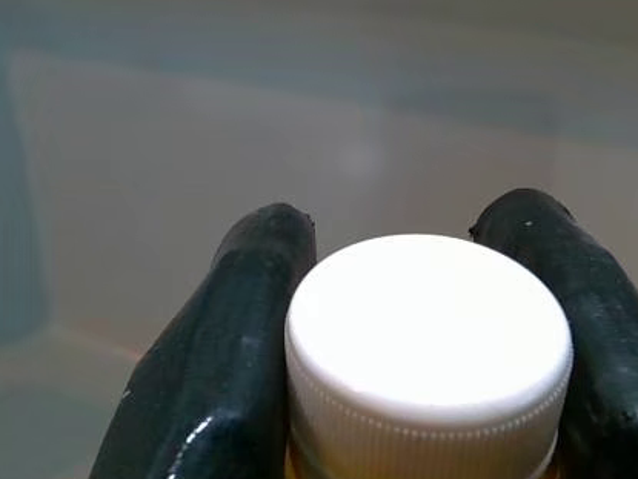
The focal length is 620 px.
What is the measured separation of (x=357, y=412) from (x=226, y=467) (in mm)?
12

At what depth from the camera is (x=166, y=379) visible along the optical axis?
0.063 metres

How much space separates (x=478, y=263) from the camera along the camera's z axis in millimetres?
70

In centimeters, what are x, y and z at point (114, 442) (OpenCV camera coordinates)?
(-1.9, 1.9, 6.1)

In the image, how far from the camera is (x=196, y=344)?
6.6 cm

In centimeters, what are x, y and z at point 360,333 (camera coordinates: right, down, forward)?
(0.4, 0.9, 6.2)

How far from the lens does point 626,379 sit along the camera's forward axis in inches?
2.30

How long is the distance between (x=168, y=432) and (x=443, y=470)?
0.082ft

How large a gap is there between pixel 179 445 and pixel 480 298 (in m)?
0.032

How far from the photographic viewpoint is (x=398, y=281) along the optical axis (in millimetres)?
68

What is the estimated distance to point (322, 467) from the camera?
6.3cm

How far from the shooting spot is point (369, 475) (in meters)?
0.060

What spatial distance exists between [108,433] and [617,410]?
4.8cm

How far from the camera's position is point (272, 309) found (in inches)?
2.73

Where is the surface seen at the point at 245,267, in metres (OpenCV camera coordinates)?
(-0.009, 0.003, 0.076)

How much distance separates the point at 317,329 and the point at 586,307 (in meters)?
0.029

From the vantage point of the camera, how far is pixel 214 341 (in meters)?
0.065
